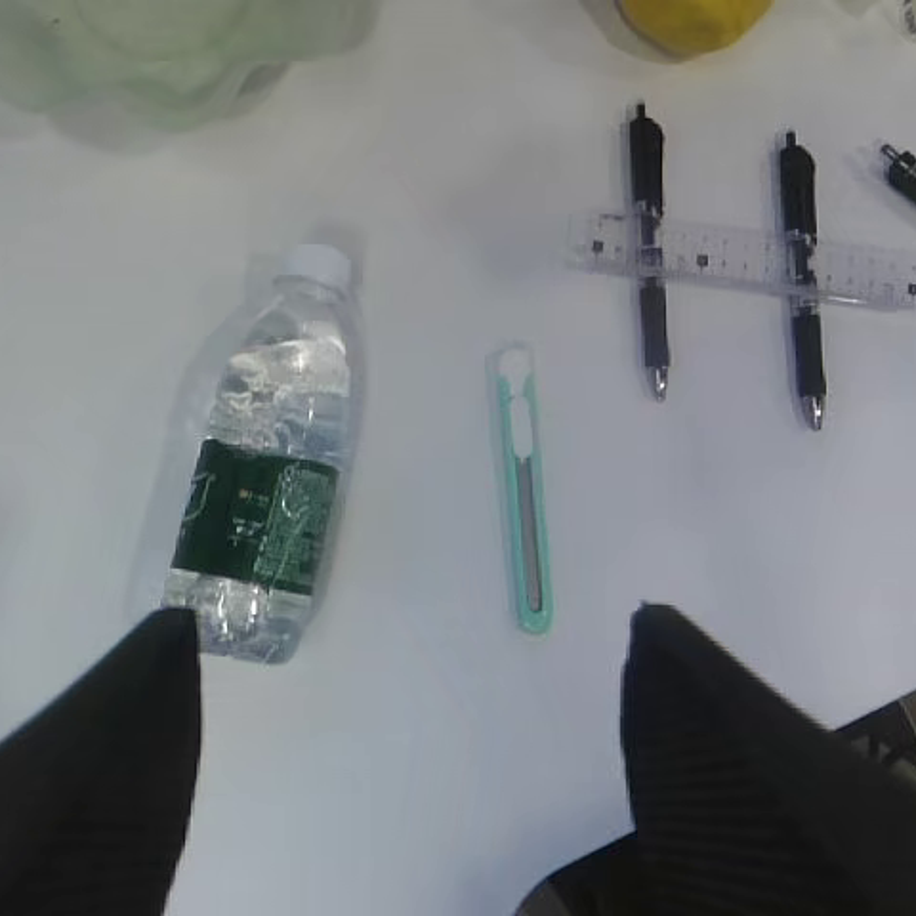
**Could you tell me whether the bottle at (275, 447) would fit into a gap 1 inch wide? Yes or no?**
No.

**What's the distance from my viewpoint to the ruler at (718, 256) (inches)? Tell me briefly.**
The range from the camera to the ruler at (718, 256) is 17.6 inches.

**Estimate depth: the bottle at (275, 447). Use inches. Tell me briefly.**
The distance from the camera to the bottle at (275, 447) is 14.9 inches.

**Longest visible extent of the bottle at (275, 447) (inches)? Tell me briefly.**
Tip to tip, the bottle at (275, 447) measures about 7.1 inches.

